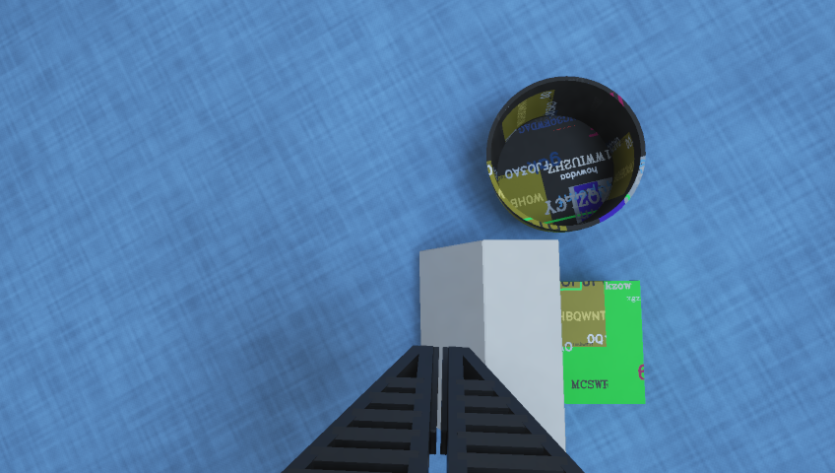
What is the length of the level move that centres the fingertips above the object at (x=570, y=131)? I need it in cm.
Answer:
8.0
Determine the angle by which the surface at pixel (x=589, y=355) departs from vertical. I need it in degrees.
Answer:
90
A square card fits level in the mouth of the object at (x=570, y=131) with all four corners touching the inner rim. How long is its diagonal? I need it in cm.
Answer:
5.8
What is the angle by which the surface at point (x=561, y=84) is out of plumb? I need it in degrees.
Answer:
4
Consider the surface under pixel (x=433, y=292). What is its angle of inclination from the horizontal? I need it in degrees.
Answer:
66
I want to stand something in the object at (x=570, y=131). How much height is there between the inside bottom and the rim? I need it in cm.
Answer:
4.3
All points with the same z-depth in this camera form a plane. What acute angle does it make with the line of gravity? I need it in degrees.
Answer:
82
